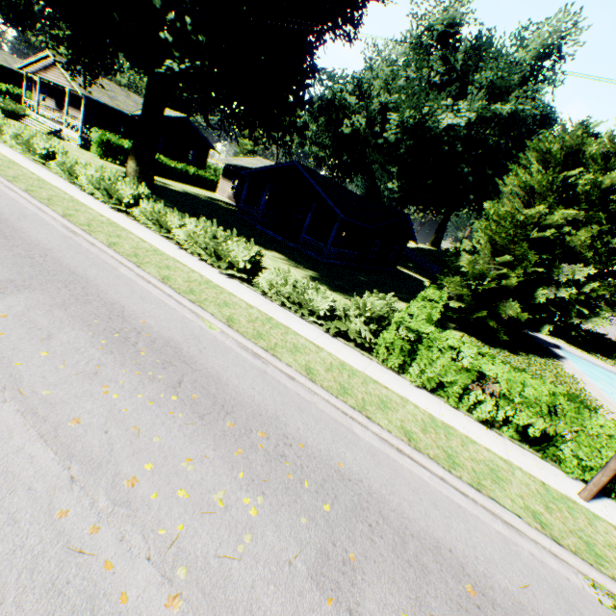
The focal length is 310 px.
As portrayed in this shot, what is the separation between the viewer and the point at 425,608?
3.79m

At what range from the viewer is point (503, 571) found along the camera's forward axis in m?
4.71

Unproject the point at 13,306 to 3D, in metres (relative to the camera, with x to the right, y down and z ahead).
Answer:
(-5.64, -0.03, 5.91)

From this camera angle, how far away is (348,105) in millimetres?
33156

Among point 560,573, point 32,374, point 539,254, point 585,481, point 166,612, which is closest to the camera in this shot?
point 166,612

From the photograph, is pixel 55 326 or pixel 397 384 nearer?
pixel 55 326

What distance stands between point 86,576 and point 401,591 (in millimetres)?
3564

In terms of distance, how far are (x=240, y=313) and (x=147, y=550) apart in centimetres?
642

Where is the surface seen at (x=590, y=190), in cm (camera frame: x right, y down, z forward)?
(2835, -1183, 3091)

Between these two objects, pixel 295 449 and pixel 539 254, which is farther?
pixel 539 254

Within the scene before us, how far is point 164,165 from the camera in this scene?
3200 cm

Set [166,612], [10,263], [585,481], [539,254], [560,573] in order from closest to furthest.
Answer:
1. [166,612]
2. [560,573]
3. [10,263]
4. [585,481]
5. [539,254]

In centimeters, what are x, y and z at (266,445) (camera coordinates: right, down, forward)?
(-70, 230, 518)

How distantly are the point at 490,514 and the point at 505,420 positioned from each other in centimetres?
415

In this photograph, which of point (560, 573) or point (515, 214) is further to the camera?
point (515, 214)

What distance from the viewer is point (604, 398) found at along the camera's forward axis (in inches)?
682

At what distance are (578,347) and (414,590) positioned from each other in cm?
4221

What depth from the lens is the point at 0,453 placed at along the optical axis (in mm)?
3562

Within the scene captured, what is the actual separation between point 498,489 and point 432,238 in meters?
66.4

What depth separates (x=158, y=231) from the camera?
13.5 m

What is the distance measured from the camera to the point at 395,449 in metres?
6.39

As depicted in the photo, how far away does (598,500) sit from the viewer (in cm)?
731

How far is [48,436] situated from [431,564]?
5.46 m
